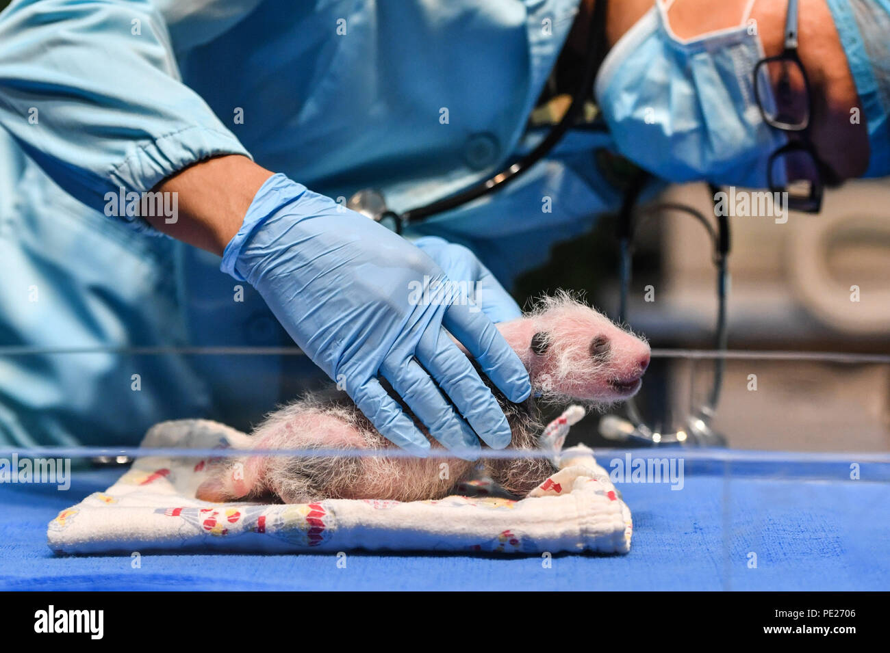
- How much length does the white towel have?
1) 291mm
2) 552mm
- 1) 291mm
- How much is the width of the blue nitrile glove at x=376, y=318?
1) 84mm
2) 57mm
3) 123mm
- 1) 84mm
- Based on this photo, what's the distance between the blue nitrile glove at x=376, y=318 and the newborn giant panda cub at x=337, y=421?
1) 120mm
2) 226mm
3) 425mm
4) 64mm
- 4) 64mm
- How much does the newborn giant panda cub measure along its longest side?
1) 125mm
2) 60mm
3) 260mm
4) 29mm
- 3) 260mm
